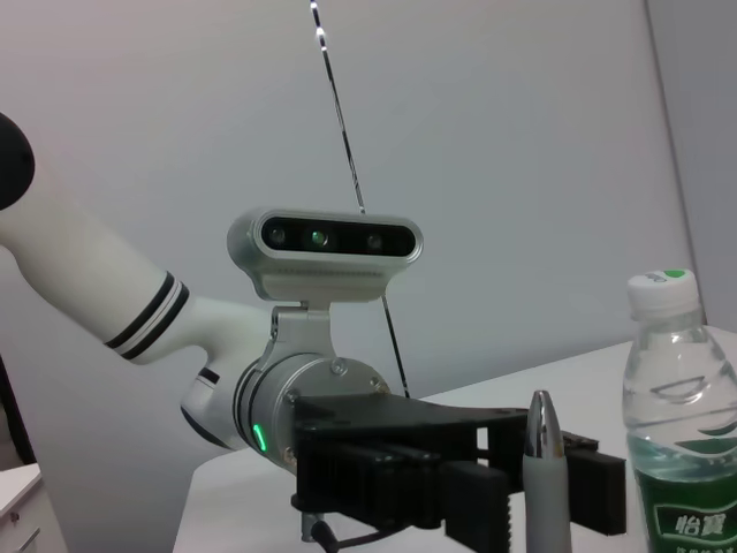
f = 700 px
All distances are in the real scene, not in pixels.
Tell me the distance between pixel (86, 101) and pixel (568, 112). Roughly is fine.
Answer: 0.52m
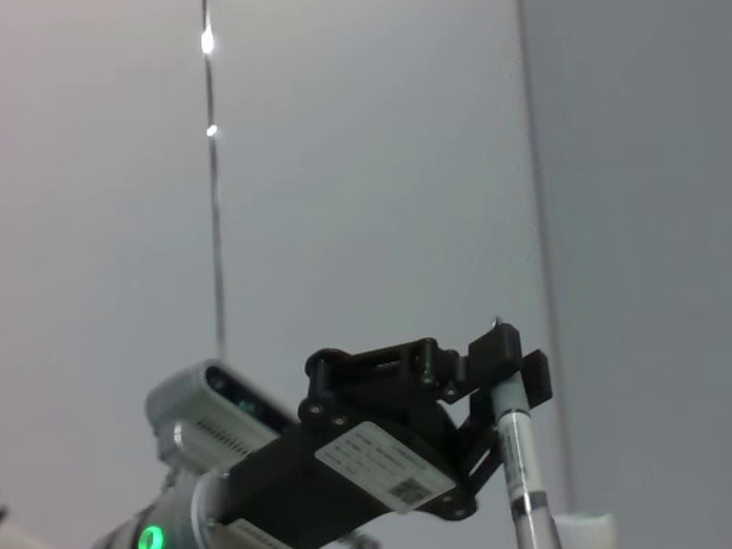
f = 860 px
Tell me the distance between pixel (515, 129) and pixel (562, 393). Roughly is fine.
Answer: 0.30m
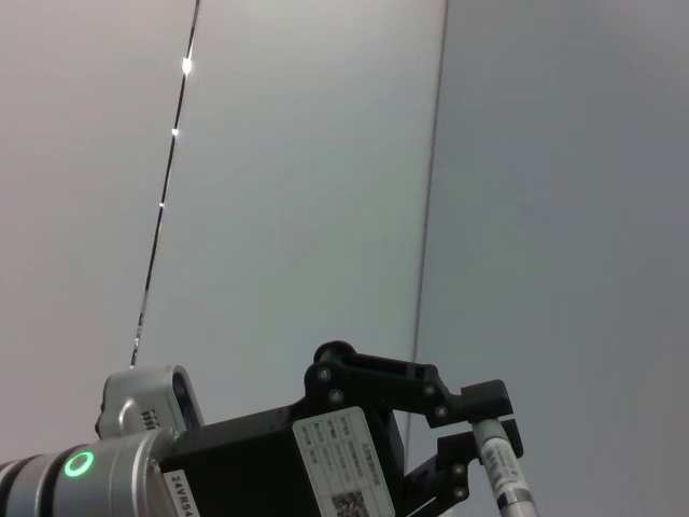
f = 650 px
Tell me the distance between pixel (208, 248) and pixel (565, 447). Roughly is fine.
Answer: 0.46m
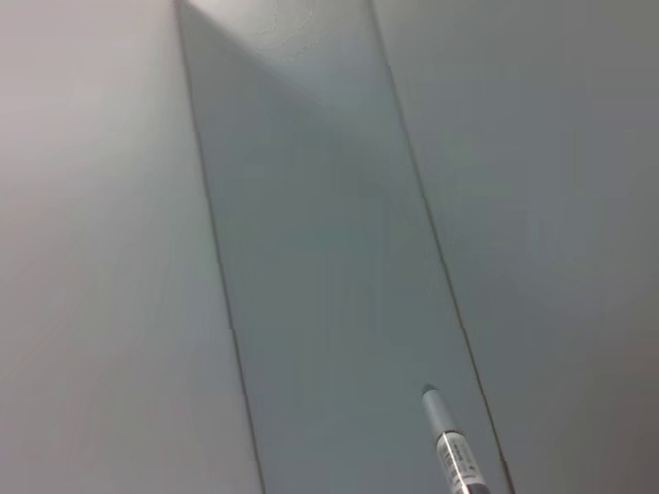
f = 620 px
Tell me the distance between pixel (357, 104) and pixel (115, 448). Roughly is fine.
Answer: 0.54m
